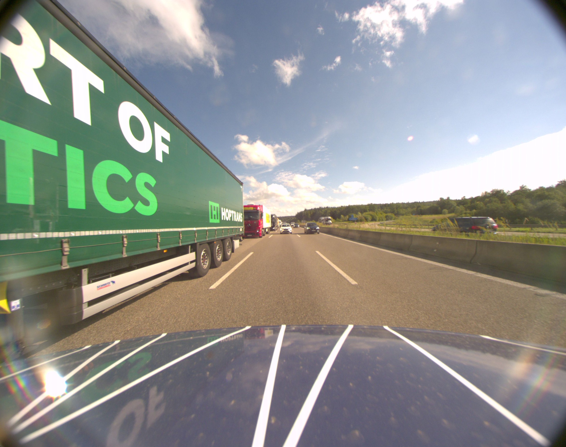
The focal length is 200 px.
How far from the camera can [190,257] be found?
538cm

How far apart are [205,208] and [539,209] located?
403ft

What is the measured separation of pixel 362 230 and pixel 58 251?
18324 mm

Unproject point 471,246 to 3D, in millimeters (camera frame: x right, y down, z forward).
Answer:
(6706, 734, 7123)

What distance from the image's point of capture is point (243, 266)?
7911 mm

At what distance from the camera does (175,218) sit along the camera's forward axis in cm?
434

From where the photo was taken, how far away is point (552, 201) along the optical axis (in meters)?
74.0

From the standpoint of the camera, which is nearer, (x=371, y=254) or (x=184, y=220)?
(x=184, y=220)

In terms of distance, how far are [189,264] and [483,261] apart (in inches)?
361

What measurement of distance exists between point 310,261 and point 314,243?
284 inches

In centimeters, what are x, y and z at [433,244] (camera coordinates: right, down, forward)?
(671, 82, 890)

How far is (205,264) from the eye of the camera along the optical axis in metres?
6.03

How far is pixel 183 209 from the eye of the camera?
4.76 meters

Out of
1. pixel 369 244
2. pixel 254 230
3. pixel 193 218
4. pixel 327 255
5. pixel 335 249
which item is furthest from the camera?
pixel 254 230

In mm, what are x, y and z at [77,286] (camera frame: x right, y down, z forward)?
(-2912, 852, 2806)

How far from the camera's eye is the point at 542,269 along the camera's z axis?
16.8 feet

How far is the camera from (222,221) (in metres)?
7.64

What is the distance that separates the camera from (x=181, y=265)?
15.5 feet

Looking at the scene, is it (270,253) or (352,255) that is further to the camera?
(270,253)

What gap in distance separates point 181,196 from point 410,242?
431 inches

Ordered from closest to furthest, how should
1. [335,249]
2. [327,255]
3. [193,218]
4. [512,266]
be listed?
[193,218] → [512,266] → [327,255] → [335,249]

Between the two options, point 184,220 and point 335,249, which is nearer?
point 184,220

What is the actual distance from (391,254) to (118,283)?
1044cm
